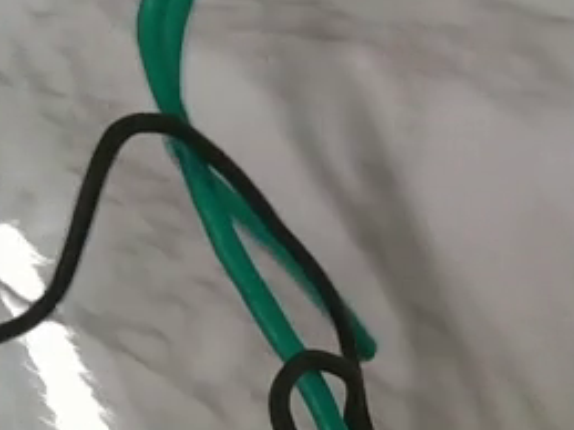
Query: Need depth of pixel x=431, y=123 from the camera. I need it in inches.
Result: Roughly 4.4 inches.
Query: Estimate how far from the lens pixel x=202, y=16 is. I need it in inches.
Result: Roughly 4.6 inches.
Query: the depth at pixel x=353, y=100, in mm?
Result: Roughly 113 millimeters.
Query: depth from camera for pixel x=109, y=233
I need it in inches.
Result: Roughly 4.6 inches.
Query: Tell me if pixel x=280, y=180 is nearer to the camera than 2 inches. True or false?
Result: False.
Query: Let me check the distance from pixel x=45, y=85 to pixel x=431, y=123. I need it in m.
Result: Roughly 0.052 meters.
